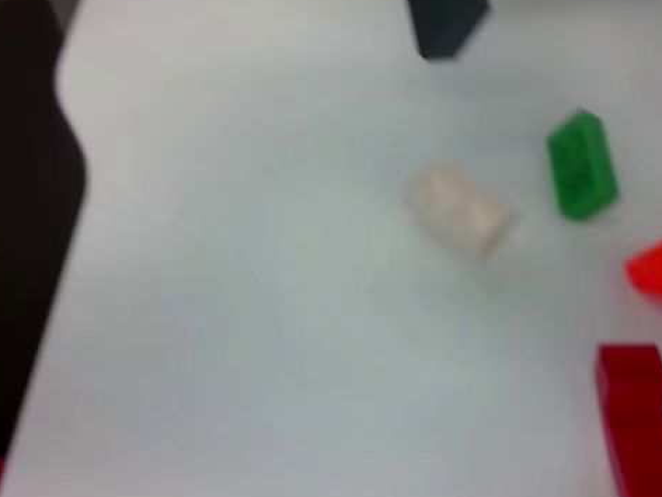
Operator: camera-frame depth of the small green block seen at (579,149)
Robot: 265 millimetres
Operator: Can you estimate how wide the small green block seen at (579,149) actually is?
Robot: 18 millimetres
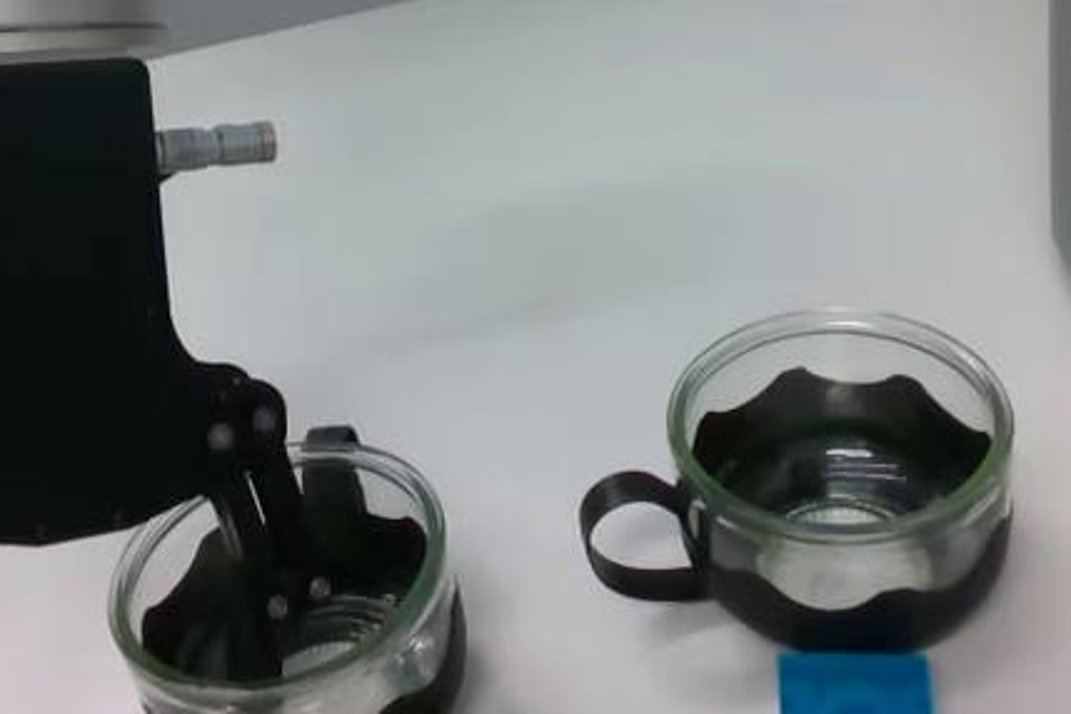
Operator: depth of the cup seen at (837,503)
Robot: 378 millimetres
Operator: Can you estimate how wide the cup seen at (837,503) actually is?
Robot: 76 millimetres
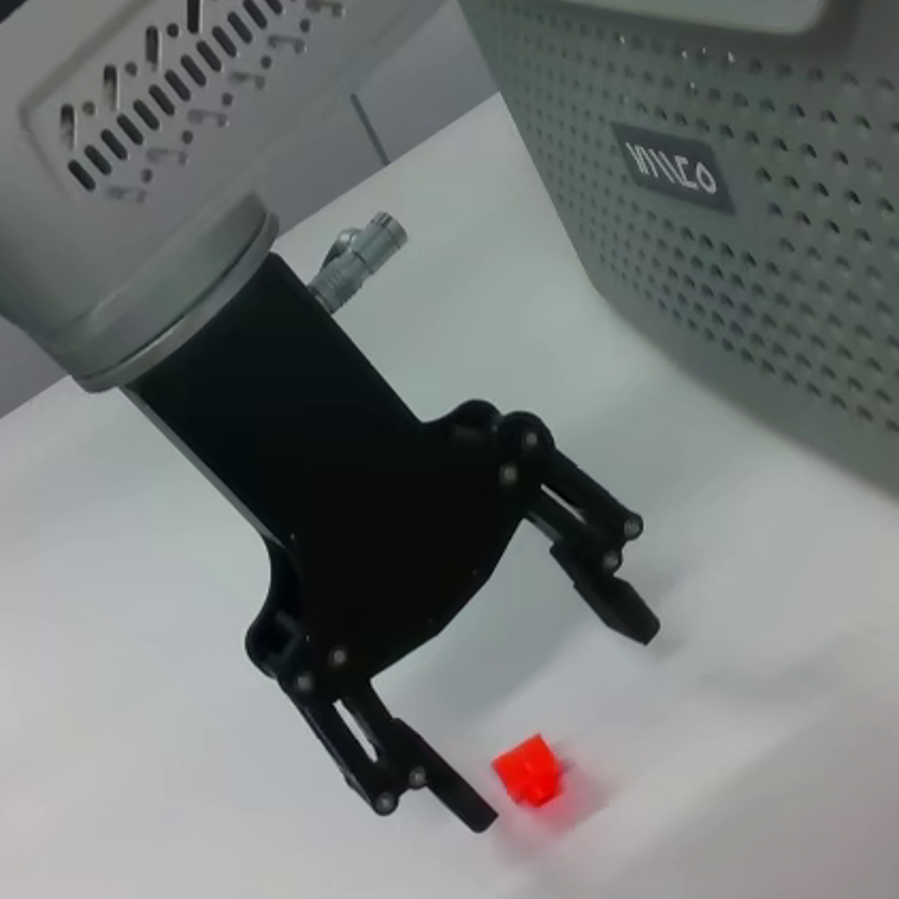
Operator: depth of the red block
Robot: 343 millimetres
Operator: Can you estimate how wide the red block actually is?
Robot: 16 millimetres
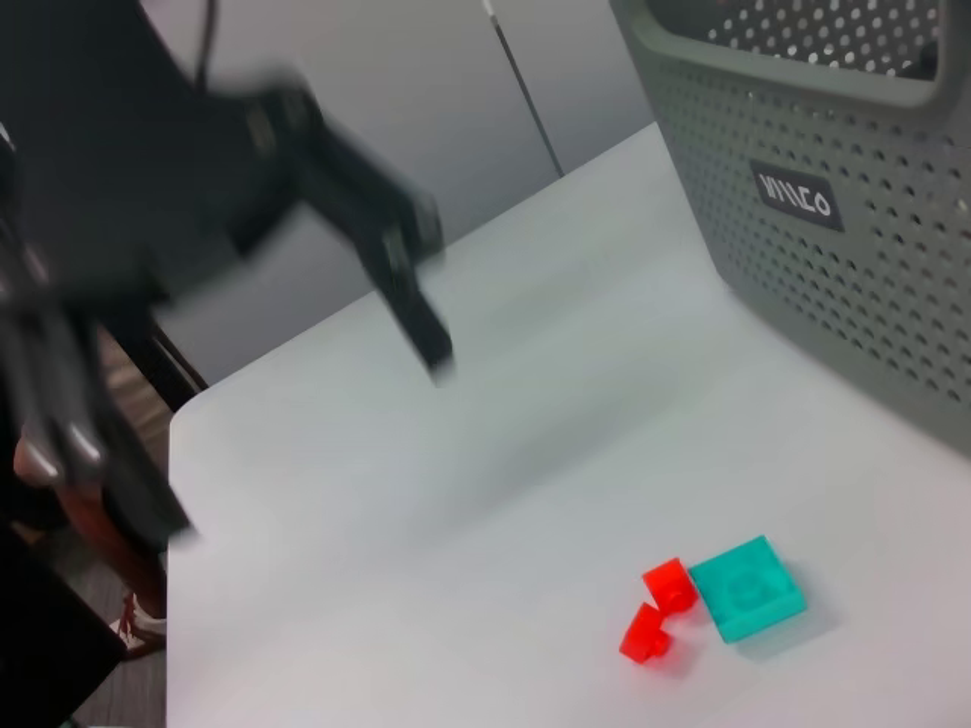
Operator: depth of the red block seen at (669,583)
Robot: 346 millimetres
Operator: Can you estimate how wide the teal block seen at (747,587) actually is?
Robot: 30 millimetres
